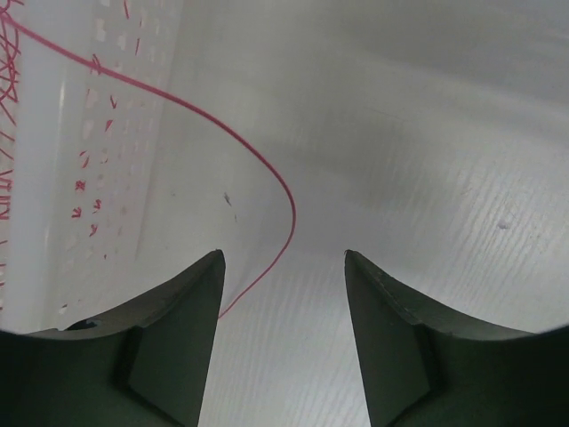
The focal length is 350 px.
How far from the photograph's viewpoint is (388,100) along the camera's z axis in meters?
0.158

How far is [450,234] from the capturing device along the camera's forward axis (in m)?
0.162

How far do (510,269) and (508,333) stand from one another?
0.346 feet

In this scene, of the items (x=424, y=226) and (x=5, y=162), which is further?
(x=5, y=162)

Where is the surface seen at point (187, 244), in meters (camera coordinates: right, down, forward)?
(-0.058, 0.015, 0.202)

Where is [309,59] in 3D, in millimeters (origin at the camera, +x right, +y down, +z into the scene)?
(11, -75, 163)

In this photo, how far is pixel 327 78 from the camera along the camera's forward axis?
6.41 inches

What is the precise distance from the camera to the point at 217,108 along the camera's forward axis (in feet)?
0.590

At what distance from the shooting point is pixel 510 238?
155 mm

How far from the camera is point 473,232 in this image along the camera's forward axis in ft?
0.522

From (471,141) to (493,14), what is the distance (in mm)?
51

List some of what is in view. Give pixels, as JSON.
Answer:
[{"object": "basket wall", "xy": [115, 133]}]

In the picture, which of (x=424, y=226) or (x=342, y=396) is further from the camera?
(x=342, y=396)

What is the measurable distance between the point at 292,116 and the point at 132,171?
80mm

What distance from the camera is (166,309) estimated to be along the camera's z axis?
0.279ft

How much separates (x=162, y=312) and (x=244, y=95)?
12.5cm

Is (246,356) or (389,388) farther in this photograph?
(246,356)

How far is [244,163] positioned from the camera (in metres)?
0.182
